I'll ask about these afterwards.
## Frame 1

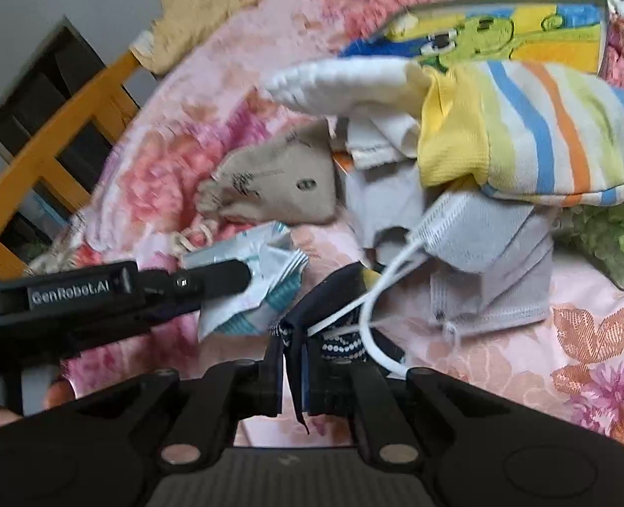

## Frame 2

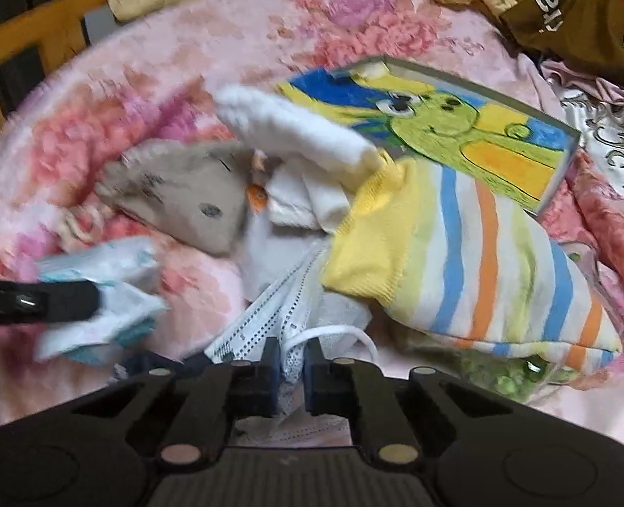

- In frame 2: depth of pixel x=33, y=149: 27.5 centimetres
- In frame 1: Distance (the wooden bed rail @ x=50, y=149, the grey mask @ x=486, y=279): 67.6 centimetres
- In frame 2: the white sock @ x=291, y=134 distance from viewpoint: 19.9 centimetres
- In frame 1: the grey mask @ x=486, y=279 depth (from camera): 18.4 centimetres
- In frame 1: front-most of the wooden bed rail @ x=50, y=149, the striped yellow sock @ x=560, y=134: the striped yellow sock
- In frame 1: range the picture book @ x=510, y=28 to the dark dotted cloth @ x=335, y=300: 48.2 centimetres
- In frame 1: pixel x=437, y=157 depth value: 17.5 centimetres
